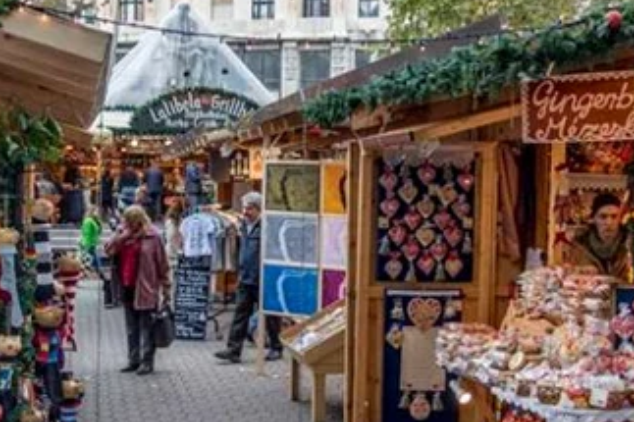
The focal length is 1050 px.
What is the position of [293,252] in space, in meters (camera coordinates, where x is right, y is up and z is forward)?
(-0.24, -0.41, 10.37)

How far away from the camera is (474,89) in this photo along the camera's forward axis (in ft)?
18.2

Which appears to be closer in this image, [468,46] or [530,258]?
[468,46]

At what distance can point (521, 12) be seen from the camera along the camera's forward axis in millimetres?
17603

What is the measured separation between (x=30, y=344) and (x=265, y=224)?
5.91m

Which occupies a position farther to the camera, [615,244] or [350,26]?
[350,26]

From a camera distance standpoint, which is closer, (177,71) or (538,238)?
(538,238)

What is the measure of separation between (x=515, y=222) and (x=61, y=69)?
3565 millimetres

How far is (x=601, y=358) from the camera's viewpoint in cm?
534

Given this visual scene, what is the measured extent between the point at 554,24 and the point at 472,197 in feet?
6.94

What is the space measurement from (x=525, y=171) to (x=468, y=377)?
1687 millimetres

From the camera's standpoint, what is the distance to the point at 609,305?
5568mm

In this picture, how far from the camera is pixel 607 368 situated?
5309mm

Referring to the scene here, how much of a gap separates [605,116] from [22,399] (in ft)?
10.3

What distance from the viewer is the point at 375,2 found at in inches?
1947

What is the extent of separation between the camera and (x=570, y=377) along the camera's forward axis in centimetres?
530

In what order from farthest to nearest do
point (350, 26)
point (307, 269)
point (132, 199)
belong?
point (350, 26) > point (132, 199) > point (307, 269)

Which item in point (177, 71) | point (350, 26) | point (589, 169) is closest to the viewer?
point (589, 169)

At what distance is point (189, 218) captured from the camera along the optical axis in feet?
44.9

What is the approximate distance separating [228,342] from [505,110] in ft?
21.0

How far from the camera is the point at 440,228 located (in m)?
7.26

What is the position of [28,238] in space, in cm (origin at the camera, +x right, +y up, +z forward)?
(-131, -12, 468)

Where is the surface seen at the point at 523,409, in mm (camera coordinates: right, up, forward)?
(1114, -1075, 5733)
